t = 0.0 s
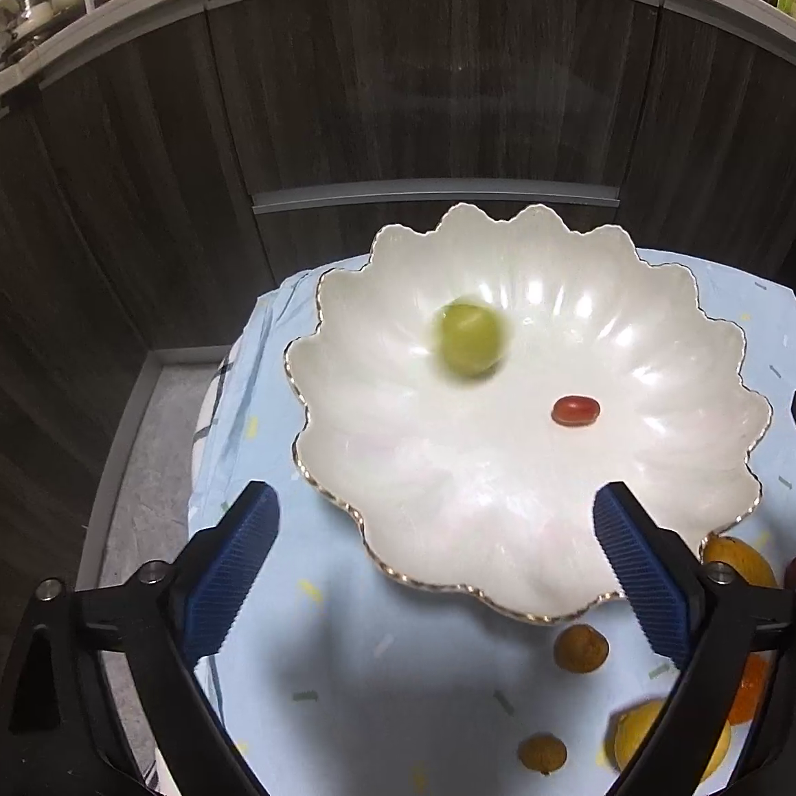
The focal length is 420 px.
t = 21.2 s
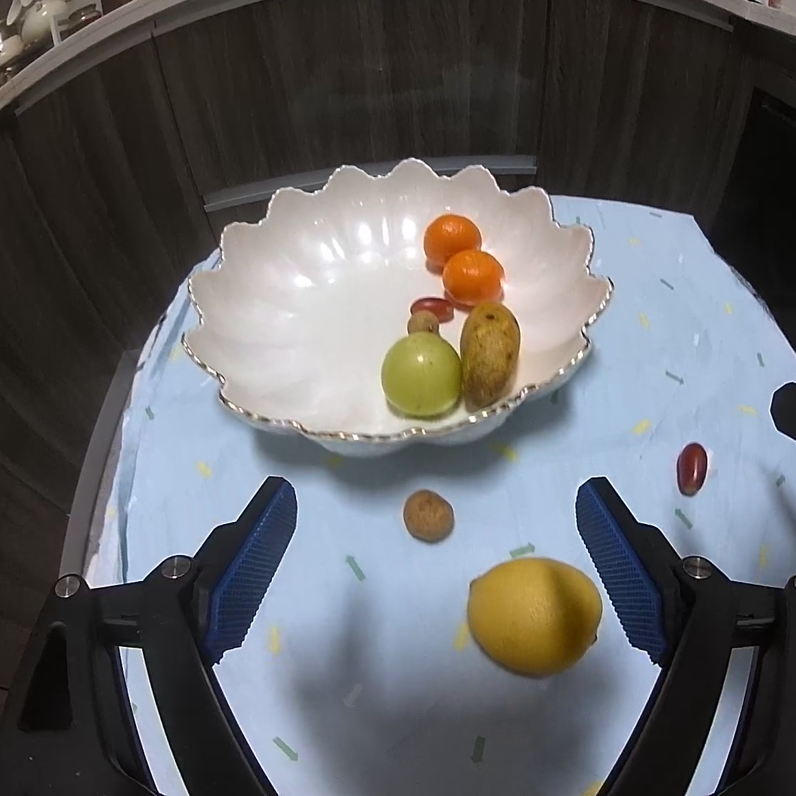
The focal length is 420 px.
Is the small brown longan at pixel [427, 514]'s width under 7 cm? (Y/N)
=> Y
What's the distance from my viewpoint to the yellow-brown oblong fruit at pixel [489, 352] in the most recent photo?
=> Roughly 22.6 cm from the viewpoint.
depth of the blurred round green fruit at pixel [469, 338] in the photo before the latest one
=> It's roughly 25.5 cm from the lens.
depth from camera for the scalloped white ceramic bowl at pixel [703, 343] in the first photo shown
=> Estimated at 25.0 cm.
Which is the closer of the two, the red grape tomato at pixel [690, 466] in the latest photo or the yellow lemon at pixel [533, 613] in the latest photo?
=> The nearer one is the yellow lemon.
